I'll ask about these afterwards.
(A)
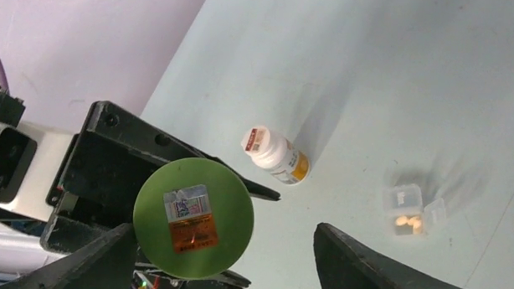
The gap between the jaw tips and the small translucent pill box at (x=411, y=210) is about 32.7 centimetres.
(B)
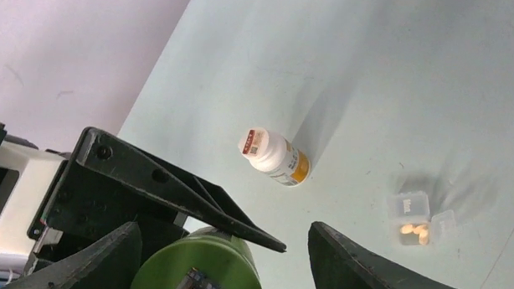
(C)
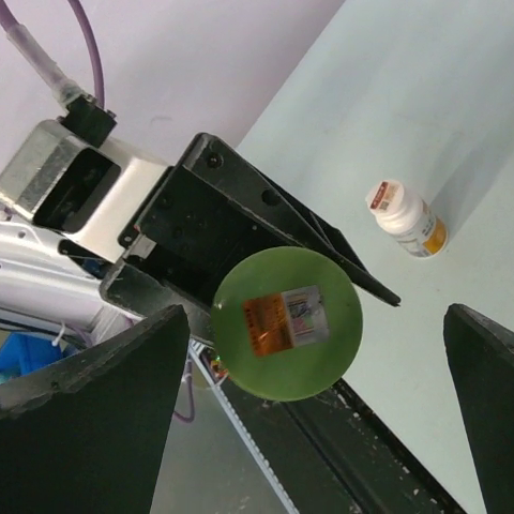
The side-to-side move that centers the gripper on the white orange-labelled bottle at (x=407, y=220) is 8.7 centimetres right.
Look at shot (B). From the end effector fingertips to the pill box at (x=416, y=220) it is 31.1 centimetres.
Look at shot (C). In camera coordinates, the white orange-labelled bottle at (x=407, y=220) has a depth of 44.5 centimetres.
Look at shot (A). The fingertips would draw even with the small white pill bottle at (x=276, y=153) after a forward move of 23.0 centimetres.
